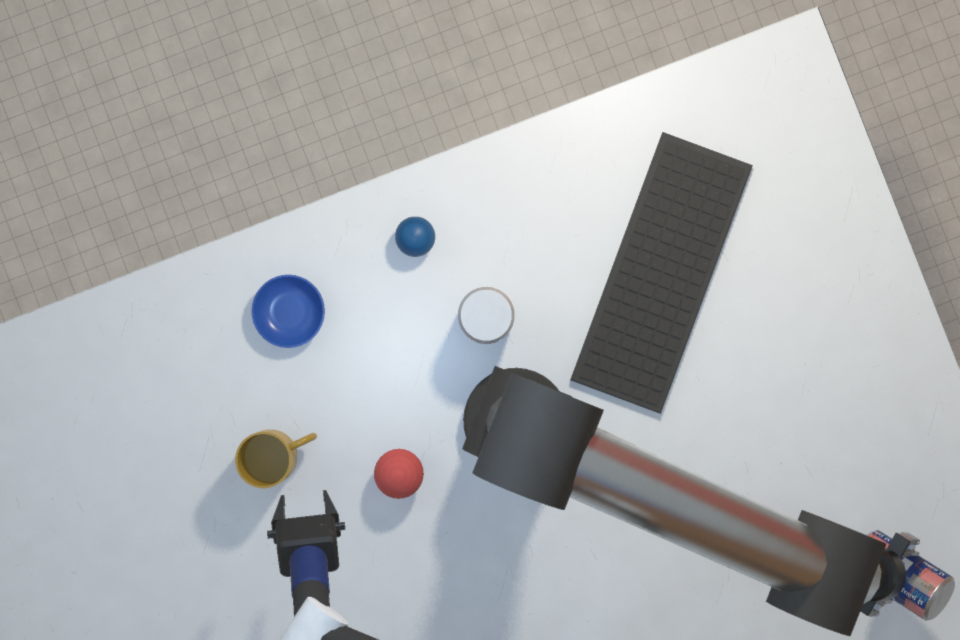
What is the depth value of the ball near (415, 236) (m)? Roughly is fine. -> 2.5
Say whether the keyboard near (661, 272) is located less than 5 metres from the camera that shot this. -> yes
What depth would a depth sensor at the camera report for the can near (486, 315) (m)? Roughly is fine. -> 2.5
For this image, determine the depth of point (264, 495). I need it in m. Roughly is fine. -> 2.6
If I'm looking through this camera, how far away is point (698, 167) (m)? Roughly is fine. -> 2.6
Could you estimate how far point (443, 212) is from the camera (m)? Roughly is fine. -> 2.6
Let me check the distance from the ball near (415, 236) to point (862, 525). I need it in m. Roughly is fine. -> 0.7
